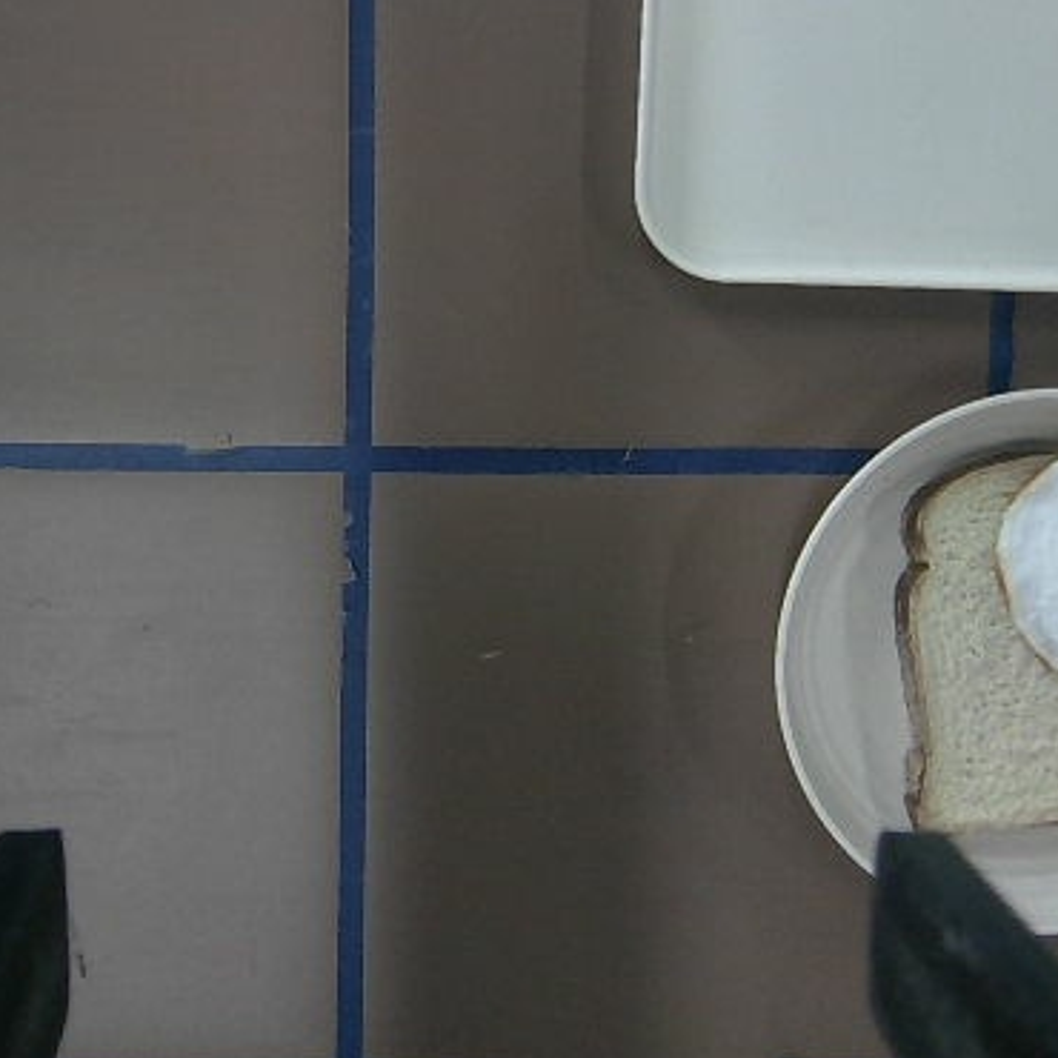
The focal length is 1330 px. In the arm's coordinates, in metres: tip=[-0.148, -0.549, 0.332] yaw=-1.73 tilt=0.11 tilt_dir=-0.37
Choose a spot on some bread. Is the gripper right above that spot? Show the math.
Bread: pixel (1019, 747)
Spot straight below the gripper: (378, 533)
Gap right in the picture ≈ 0.231 m
Gap up in the picture ≈ -0.081 m
Picture right, in the arm's axes = (cos(yaw), sin(yaw)) = (cos(-1.73), sin(-1.73)) = (-0.159, -0.987)
Picture up, in the arm's axes = (-sin(yaw), cos(yaw)) = (0.987, -0.159)
Move = gap right × picture right + gap up × picture up = 0.231 × (-0.159, -0.987) + (-0.081) × (0.987, -0.159) = (-0.117, -0.215) m
Goal = tip + move = (-0.148, -0.549) + (-0.117, -0.215) = (-0.265, -0.764) m
Length of the move = √((-0.117)² + (-0.215)²) = 0.245 m
Lined up (within 0.02 m)? 0.245 ≥ 0.02, so no
